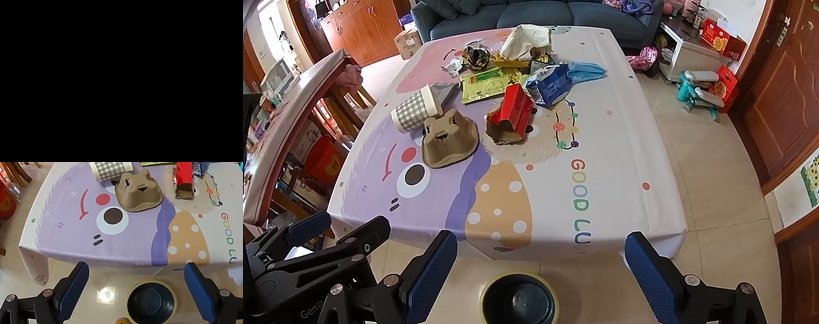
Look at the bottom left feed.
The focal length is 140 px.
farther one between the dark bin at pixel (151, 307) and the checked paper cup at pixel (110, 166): the dark bin
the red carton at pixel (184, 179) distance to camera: 11.9 inches
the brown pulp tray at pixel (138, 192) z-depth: 11.7 inches
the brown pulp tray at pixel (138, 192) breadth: 4.0 inches
